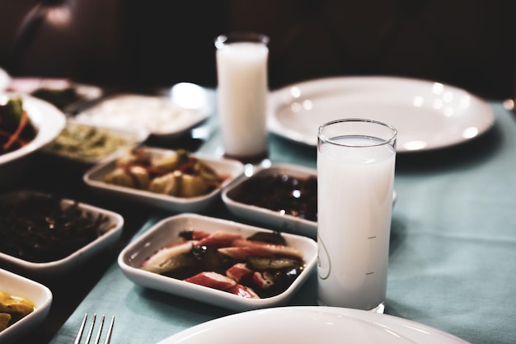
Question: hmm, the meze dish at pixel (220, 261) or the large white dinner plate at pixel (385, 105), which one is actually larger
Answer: The large white dinner plate

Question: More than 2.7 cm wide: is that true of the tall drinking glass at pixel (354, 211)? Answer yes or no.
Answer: Yes

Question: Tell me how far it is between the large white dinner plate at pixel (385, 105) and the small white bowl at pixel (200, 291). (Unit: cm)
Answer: 46.0 cm

